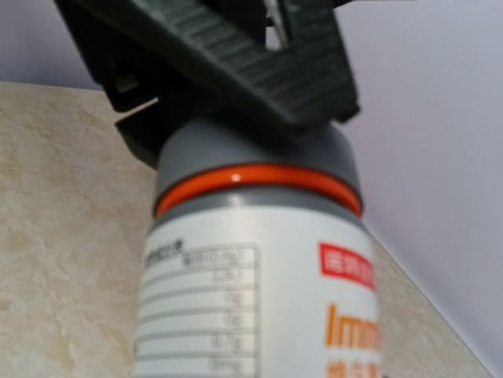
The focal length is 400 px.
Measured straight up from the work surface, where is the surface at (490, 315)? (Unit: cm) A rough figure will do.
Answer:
5 centimeters
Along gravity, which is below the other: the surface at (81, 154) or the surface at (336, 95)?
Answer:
the surface at (81, 154)
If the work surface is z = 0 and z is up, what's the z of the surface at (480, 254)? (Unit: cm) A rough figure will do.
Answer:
10 centimeters
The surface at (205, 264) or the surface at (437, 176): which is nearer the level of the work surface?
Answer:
the surface at (437, 176)
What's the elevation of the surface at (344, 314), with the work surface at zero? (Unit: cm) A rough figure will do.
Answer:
27 centimeters
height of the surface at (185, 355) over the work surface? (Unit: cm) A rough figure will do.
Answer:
26 centimeters
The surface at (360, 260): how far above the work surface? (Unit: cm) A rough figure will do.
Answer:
28 centimeters
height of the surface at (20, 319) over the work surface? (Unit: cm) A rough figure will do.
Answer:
0 centimeters
